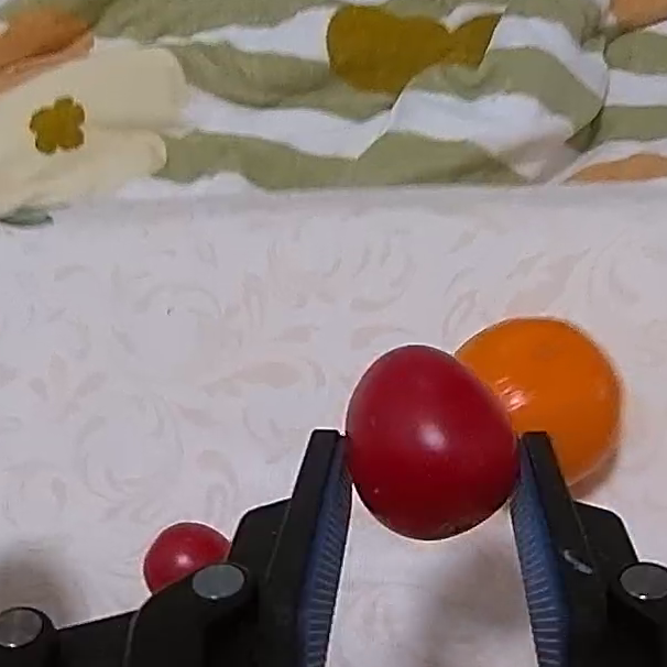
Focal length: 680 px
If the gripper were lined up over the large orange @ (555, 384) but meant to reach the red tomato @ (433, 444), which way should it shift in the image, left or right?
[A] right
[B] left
B

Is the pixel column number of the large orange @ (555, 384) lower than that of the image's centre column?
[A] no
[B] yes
A

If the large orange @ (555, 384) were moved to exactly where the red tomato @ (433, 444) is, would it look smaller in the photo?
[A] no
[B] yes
A

